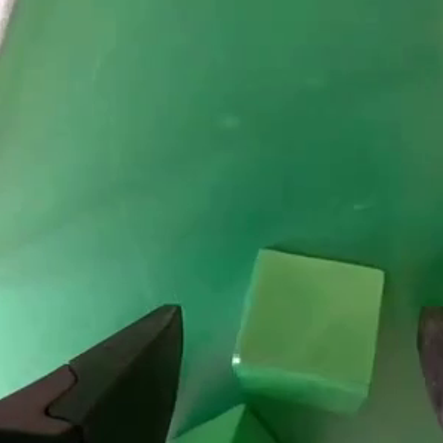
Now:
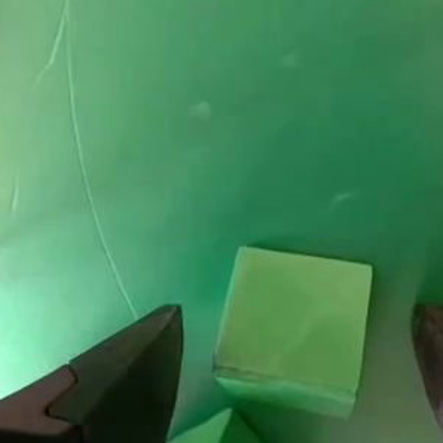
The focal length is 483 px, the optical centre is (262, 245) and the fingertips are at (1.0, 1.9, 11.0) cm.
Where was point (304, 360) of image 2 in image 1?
[318, 357]
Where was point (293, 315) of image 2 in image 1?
[309, 315]
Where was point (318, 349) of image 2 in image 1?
[333, 346]
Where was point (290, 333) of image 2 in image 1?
[306, 332]
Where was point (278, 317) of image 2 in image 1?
[297, 314]
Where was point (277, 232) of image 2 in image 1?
[294, 237]
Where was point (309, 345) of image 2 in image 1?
[325, 343]
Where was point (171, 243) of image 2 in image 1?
[194, 245]
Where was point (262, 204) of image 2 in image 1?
[281, 212]
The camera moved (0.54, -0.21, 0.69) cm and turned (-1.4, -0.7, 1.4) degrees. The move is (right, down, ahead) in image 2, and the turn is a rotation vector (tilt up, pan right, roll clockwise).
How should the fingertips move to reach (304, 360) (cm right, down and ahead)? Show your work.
Same point in image 1: (318, 357)
Lens distortion: small
With the camera's turn undone = (318, 357) rotated by (1.4, 0.7, -1.4) degrees = (326, 343)
Shift in x = 326 - 304 = 22 px
Pixels from centre = 326 - 262 = 64 px
Depth = (focal length * move right - pixels from centre * move ahead) / shift = (483 * 0.54 - 64 * 0.69) / 22 = (260.82 - 44.16) / 22 = 216.66 / 22 = 9.8 cm
Right of the camera = (x - centre x) * depth / focal length = (304 - 262) * 9.8 / 483 = 0.9 cm
Down from the camera = (y - centre y) * depth / focal length = (360 - 245) * 9.8 / 483 = 2.3 cm
From the fingertips = (right, down, depth) - fingertips = (0.9, 2.3, 9.8) - (1.0, 1.9, 11.0) = (-0.1, 0.4, -1.2) cm
Is that point where the fingertips would close? yes
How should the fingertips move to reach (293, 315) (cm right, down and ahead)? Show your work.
Same point in image 1: (309, 315)
Lens distortion: small
With the camera's turn undone = (309, 315) rotated by (1.4, 0.7, -1.4) degrees = (316, 302)
Shift in x = 316 - 293 = 23 px
Pixels from centre = 316 - 262 = 54 px
Depth = (focal length * move right - pixels from centre * move ahead) / shift = (483 * 0.54 - 54 * 0.69) / 23 = (260.82 - 37.26) / 23 = 223.56 / 23 = 9.7 cm
Right of the camera = (x - centre x) * depth / focal length = (293 - 262) * 9.7 / 483 = 0.6 cm
Down from the camera = (y - centre y) * depth / focal length = (315 - 245) * 9.7 / 483 = 1.4 cm
From the fingertips = (right, down, depth) - fingertips = (0.6, 1.4, 9.7) - (1.0, 1.9, 11.0) = (-0.4, -0.5, -1.3) cm
Is that point where the fingertips would close? yes
